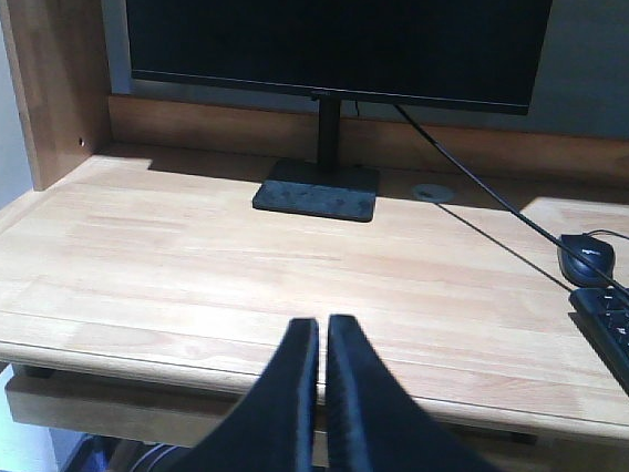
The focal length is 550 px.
Determine the distance from the surface at (14,123) to the surface at (558,249). (in inches)
Answer:
30.2
Measure how far the surface at (442,294) and the surface at (536,61) are from each other. (in inches)
Answer:
12.7
How far is the surface at (238,263) from where the picture was taken in inches?
Answer:
25.5
The surface at (400,57) from the surface at (238,263), distance in inches?
Answer:
13.0
Guess how far the surface at (456,309) is from the lens. (in inches)
Answer:
23.1
The surface at (400,57) — depth in inches?
Answer:
27.2
